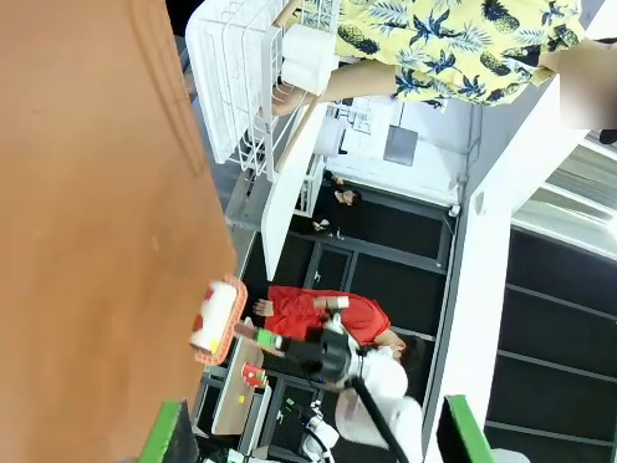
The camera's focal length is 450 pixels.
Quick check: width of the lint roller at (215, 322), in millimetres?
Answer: Just about 60 mm.
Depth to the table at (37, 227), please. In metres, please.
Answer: Its depth is about 0.383 m.
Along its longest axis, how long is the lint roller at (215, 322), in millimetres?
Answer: 140 mm.
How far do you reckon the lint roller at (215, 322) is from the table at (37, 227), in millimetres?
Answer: Approximately 320 mm.
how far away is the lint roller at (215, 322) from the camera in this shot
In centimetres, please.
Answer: 65.4 cm, roughly.
